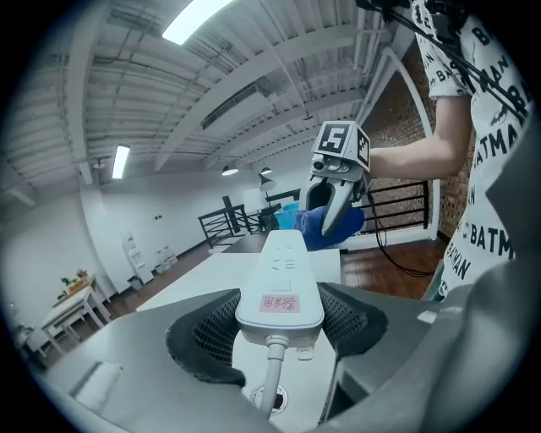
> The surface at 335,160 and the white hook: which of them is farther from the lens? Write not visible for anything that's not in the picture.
not visible
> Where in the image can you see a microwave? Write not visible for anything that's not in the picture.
not visible
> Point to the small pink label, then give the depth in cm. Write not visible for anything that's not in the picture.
279,302, 8.5 centimeters
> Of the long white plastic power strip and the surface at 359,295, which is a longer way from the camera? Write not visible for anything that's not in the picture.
The long white plastic power strip.
